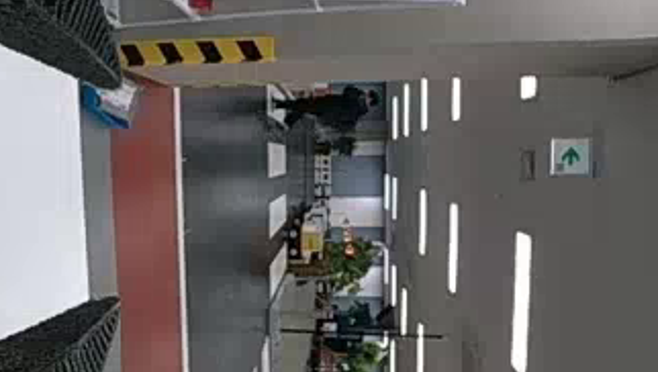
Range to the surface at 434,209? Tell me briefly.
The surface at 434,209 appears at a camera distance of 784.4 cm.
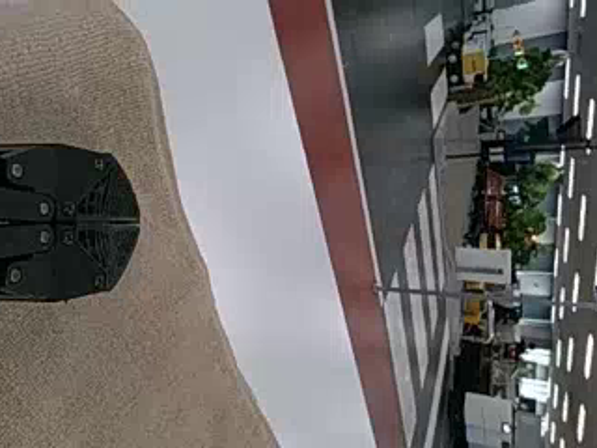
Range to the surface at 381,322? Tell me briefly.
The surface at 381,322 appears at a camera distance of 382.1 cm.
